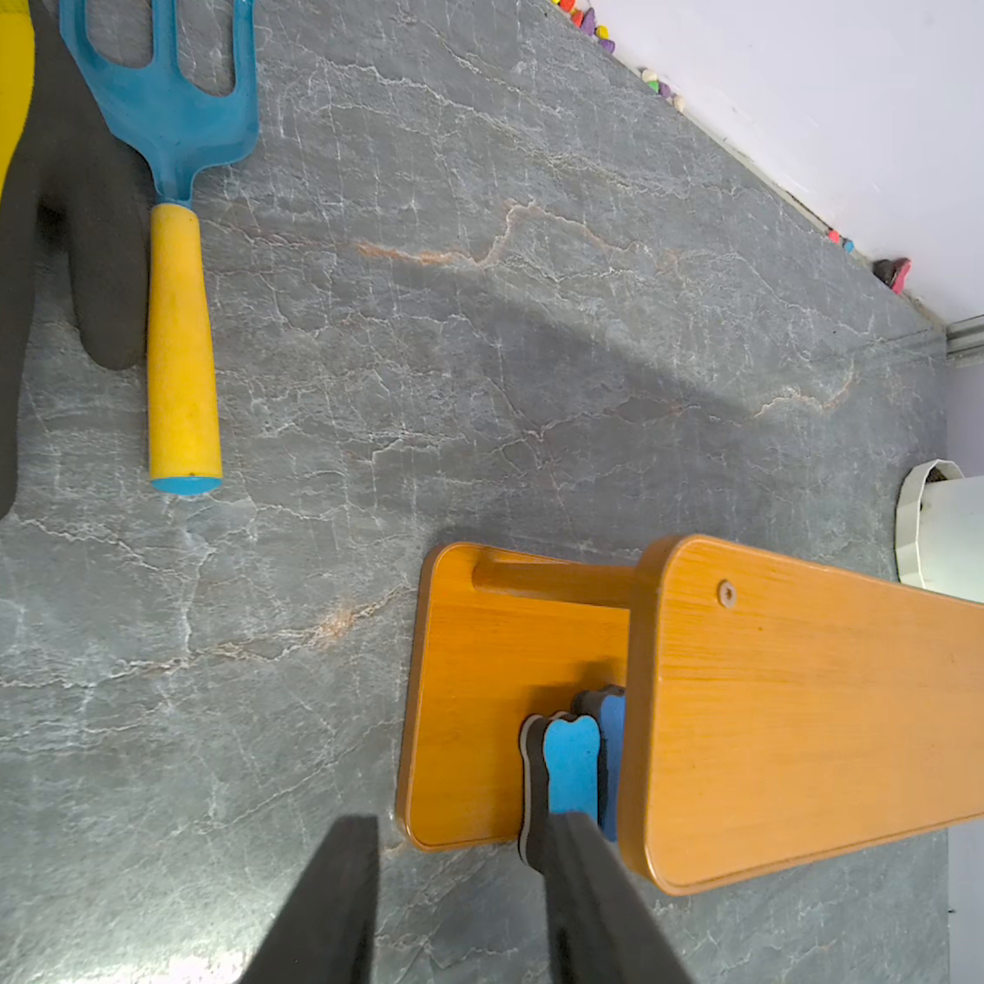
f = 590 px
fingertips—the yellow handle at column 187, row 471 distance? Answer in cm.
16.4
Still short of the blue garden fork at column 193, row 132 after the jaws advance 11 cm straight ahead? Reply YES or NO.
YES
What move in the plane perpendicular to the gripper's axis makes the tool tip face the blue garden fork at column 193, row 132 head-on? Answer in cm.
left 10.3; up 11.0
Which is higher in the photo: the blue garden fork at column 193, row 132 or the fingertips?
the blue garden fork at column 193, row 132
